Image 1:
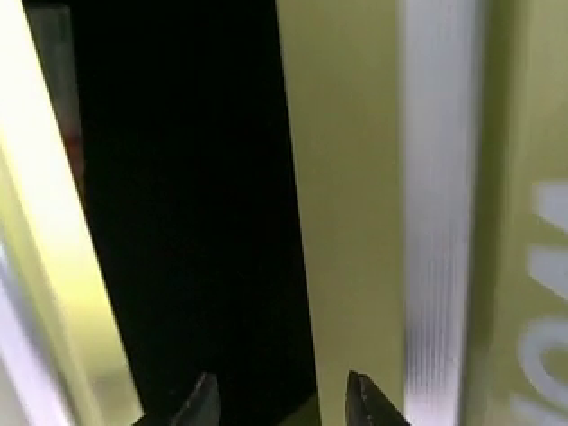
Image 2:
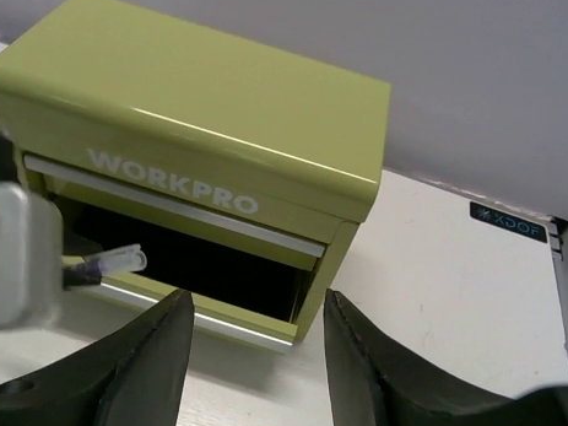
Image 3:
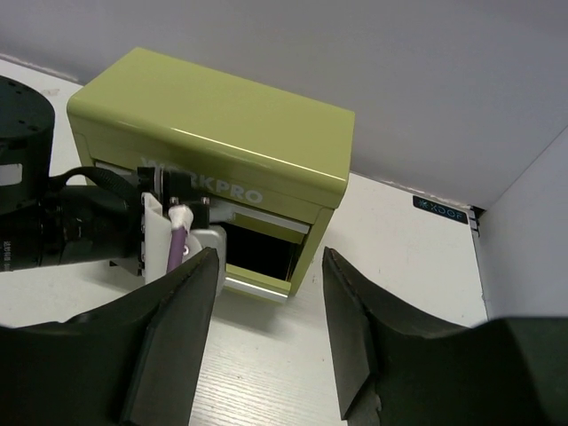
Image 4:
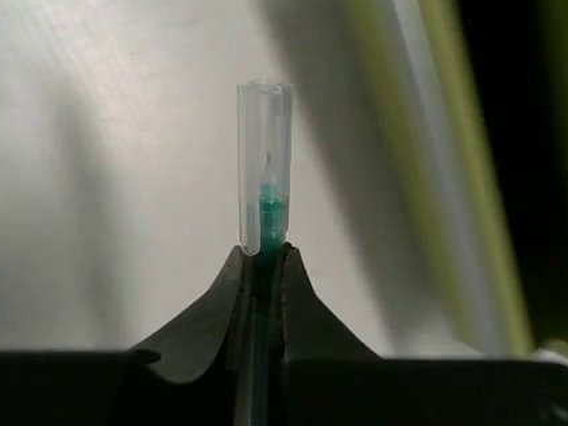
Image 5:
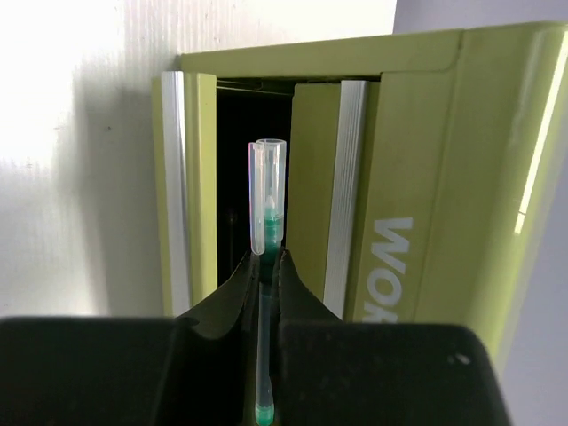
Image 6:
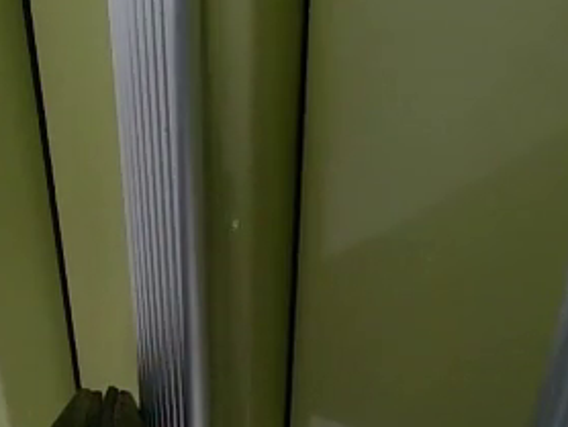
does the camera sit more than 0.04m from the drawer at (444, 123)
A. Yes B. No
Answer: A
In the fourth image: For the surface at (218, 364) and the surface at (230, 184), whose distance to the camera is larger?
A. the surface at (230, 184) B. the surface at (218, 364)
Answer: A
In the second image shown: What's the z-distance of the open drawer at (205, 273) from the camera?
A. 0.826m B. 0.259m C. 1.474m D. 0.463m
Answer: D
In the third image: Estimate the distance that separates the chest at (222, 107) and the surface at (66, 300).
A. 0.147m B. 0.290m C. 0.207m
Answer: B
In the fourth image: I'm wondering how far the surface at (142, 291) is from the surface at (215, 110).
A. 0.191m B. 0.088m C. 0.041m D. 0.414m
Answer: B
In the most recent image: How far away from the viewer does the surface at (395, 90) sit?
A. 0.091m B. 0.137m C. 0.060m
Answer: A
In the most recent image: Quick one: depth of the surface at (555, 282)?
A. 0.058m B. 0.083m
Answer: B
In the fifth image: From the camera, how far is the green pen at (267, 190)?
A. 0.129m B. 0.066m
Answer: A
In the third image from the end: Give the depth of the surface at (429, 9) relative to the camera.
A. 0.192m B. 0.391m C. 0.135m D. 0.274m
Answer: A
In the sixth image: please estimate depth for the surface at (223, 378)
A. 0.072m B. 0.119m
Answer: B
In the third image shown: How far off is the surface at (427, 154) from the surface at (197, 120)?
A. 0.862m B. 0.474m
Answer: B
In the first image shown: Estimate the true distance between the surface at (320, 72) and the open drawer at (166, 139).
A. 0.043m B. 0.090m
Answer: B
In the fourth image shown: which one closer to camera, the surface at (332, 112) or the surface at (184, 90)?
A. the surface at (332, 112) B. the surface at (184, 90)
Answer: B
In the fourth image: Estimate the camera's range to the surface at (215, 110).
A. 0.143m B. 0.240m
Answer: B
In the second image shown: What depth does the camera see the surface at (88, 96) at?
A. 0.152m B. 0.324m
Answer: B
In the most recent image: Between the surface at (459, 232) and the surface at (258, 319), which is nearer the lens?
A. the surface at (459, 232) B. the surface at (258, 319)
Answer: A
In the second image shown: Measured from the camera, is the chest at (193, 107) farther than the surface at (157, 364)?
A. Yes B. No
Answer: A
